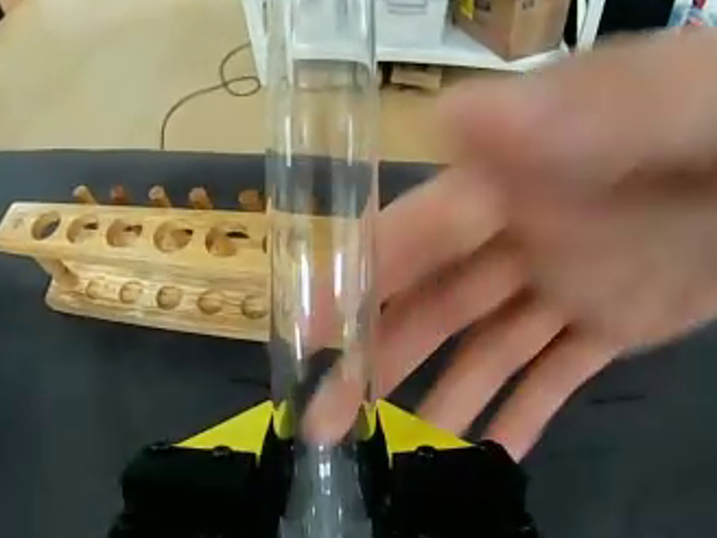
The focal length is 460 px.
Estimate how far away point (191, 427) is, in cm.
24.9
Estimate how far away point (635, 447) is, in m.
0.218
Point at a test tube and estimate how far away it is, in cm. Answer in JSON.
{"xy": [320, 156], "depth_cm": 9.6}
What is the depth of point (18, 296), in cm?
30.6
